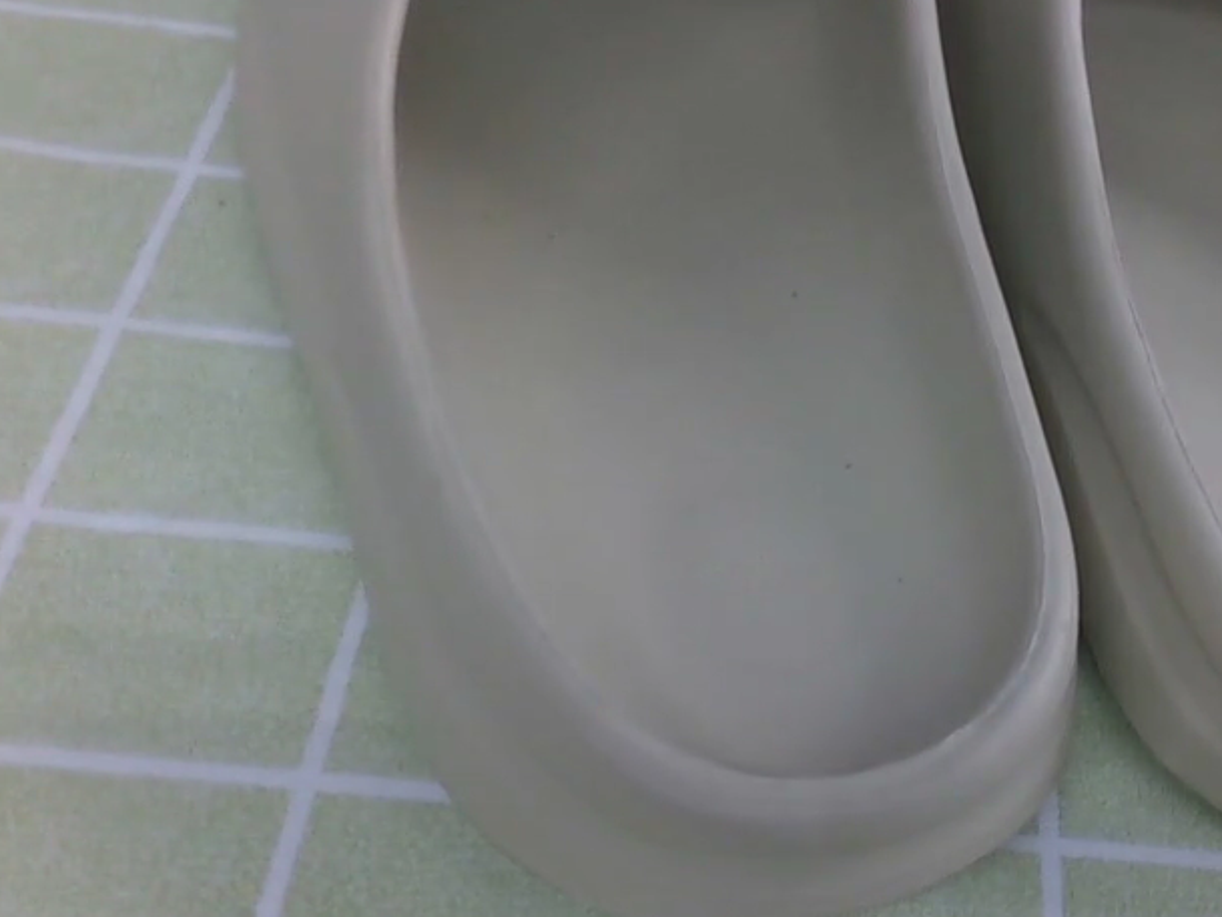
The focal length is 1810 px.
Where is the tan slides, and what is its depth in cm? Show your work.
Pixel: (994, 310)
Edges: (320, 412), (988, 254)
Size in pixels = sqrt((988 - 320)^2 + (412 - 254)^2) = 686 px
Actual size: about 9.9 cm
Depth = focal length * actual size / size in pixels = 1810 * 9.9 / 686 = 26.1 cm
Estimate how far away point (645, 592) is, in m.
0.27
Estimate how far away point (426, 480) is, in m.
0.22
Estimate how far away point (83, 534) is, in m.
0.29
